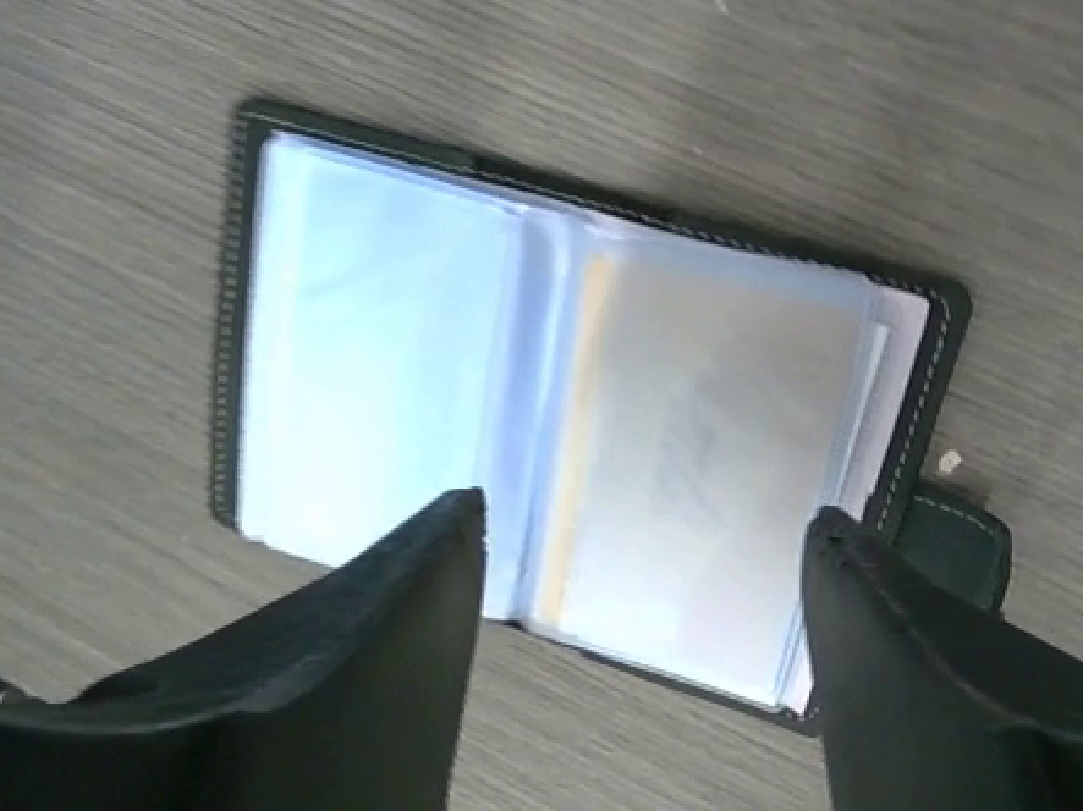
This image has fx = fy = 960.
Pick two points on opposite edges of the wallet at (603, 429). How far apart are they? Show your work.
True size ≈ 16.9 cm
Edge pixels: (219, 329), (955, 522)
Size in pixels = sqrt((955 - 219)^2 + (522 - 329)^2) = 761 px
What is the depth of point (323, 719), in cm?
8.1
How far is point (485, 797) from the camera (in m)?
0.245
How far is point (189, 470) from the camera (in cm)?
24.2
